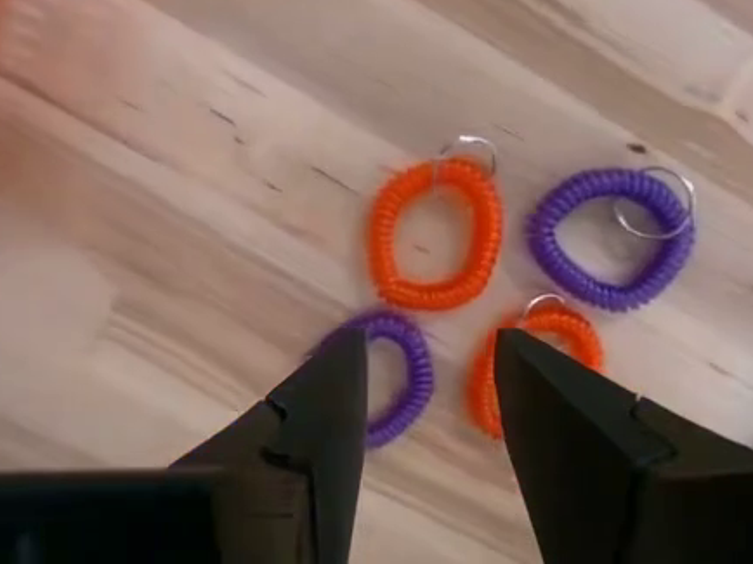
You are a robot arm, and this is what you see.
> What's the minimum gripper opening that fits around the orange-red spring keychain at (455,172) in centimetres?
approximately 4.5 cm
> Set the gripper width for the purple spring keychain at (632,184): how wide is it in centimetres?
approximately 5.7 cm
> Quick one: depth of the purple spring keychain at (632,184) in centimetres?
approximately 18.8 cm
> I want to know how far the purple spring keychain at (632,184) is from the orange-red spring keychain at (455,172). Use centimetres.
approximately 5.9 cm
